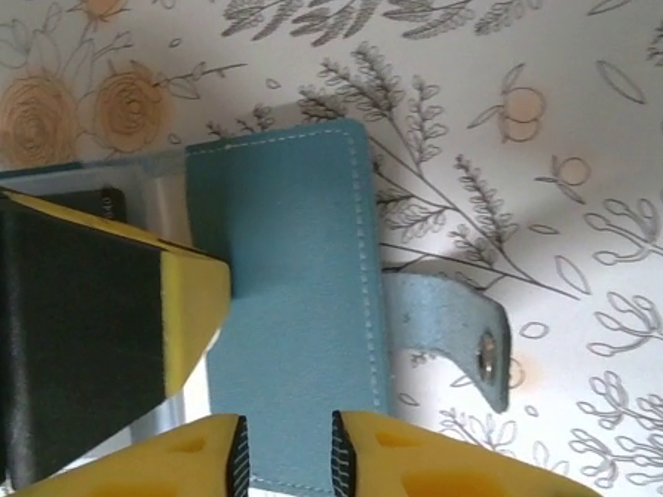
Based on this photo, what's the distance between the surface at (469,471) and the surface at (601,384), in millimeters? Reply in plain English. The surface at (601,384) lies at a distance from the surface at (469,471) of about 94 mm.
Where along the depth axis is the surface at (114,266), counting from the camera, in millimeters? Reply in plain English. The surface at (114,266) sits 119 mm from the camera.
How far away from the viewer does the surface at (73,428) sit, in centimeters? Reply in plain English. The distance between the lens and the surface at (73,428) is 12.0 cm.
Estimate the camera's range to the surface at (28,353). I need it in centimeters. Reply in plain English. The camera is separated from the surface at (28,353) by 11.0 cm.
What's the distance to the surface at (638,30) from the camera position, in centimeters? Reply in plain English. The camera sees the surface at (638,30) at a depth of 13.7 cm.
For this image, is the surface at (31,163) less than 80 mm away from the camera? Nope
